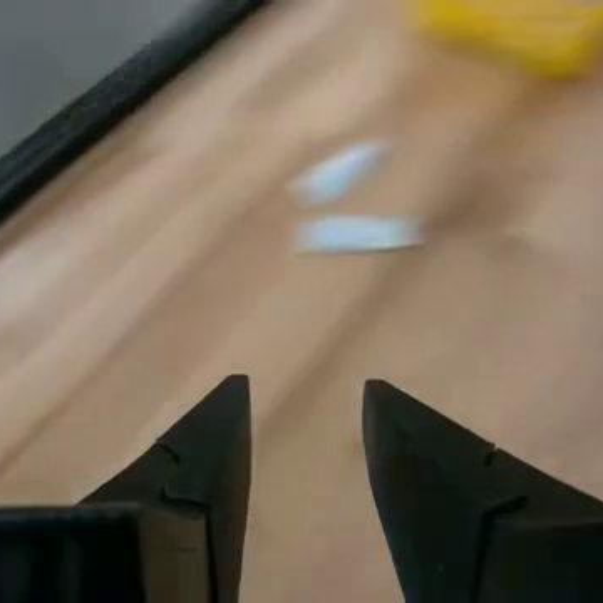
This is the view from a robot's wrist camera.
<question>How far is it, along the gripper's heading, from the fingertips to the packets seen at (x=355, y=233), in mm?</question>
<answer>229 millimetres</answer>
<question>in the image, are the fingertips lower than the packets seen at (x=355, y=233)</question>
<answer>yes</answer>
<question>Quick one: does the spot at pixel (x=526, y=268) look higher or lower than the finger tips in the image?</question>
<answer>higher</answer>
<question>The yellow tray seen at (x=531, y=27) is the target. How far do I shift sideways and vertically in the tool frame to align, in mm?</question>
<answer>right 166 millimetres, then up 107 millimetres</answer>
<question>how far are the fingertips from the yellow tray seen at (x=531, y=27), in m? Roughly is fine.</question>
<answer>0.36 metres</answer>
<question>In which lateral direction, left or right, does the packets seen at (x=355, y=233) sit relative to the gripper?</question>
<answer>right</answer>
